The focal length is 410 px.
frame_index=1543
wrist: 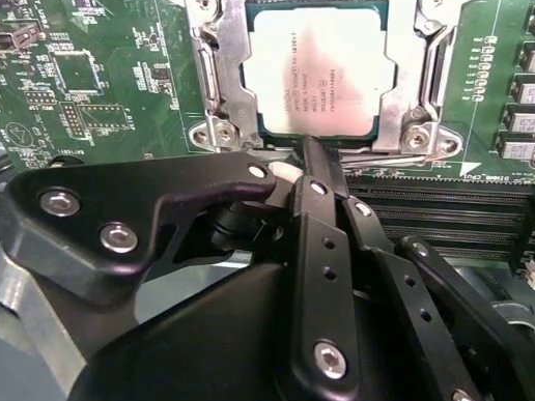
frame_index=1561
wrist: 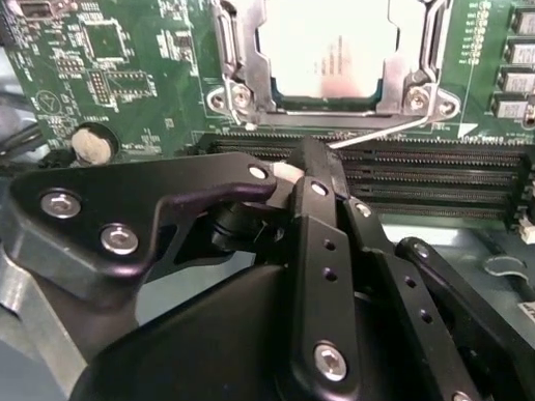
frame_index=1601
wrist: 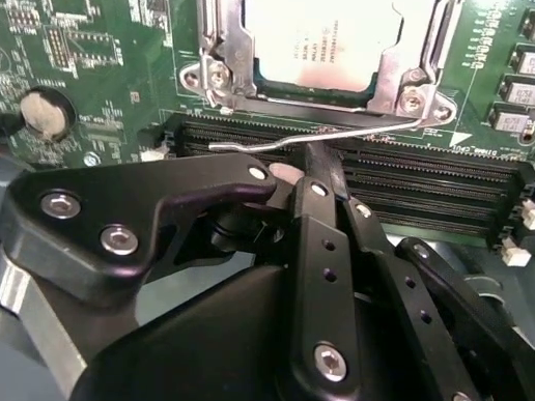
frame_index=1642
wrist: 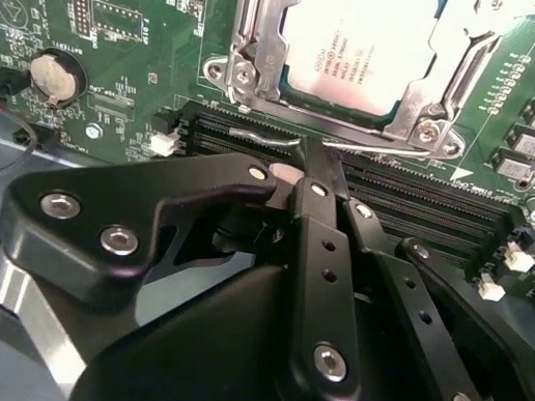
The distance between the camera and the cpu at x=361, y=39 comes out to thirteen centimetres.
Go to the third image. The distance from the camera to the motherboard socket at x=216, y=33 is fourteen centimetres.
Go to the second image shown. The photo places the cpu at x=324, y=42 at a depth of fourteen centimetres.
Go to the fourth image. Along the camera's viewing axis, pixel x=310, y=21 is thirteen centimetres out.
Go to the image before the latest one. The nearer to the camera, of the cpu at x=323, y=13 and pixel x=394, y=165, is the cpu at x=323, y=13.
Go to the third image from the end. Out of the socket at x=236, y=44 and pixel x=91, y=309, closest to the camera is pixel x=91, y=309.
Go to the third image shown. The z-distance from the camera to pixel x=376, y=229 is twelve centimetres.
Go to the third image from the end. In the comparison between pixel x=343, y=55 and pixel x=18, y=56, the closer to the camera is pixel x=343, y=55.
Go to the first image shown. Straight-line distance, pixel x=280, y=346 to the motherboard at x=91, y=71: thirteen centimetres.
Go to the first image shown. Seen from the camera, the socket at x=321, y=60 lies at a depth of thirteen centimetres.
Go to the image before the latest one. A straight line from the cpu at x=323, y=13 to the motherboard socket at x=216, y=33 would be four centimetres long.
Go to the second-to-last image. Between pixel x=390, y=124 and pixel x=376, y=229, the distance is five centimetres.
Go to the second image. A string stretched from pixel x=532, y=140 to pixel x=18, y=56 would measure twenty-two centimetres.
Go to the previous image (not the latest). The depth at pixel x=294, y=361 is six centimetres.
